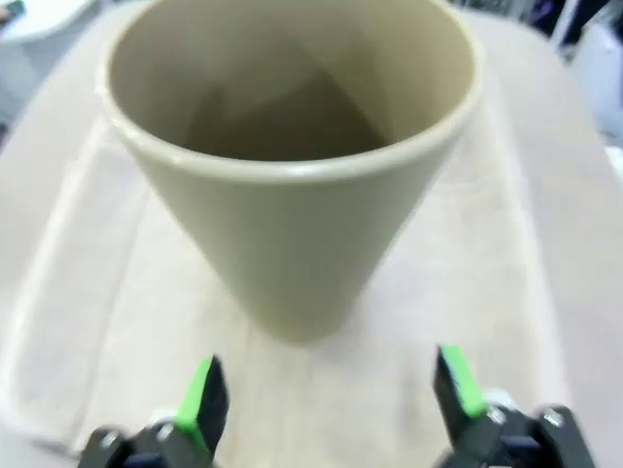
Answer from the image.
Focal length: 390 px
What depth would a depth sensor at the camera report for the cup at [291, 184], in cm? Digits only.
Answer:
6.4
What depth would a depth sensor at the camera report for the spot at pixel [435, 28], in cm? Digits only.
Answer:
9.0
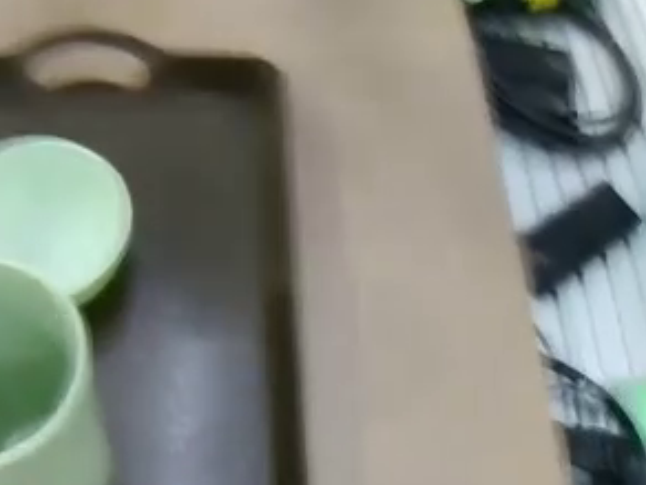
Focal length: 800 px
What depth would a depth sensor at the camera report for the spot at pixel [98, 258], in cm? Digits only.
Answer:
44.6
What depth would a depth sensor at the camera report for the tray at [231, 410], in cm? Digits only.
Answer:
45.5
